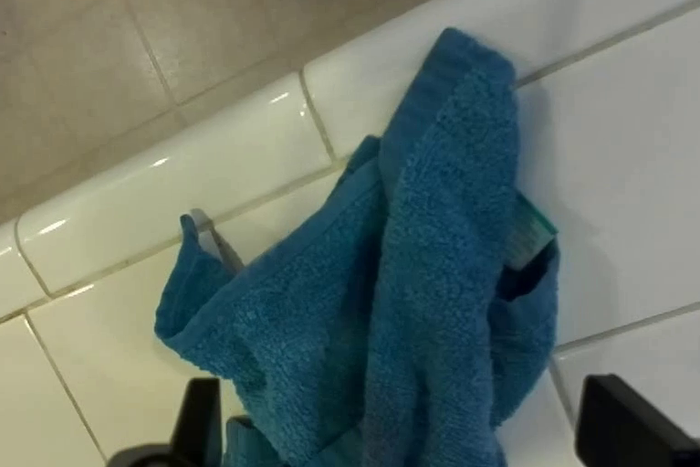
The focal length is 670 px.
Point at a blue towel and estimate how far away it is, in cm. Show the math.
Pixel: (421, 305)
Opposite edges: (181, 357), (559, 257)
Size in pixels = √((559 − 181)² + (357 − 257)²) = 391 px
Real size ≈ 15.0 cm
Depth = focal length × real size / size in pixels = 670 × 15.0 / 391 = 25.7 cm
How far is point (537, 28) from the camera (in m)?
0.24
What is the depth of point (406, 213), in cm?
24.2
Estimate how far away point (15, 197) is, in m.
1.46
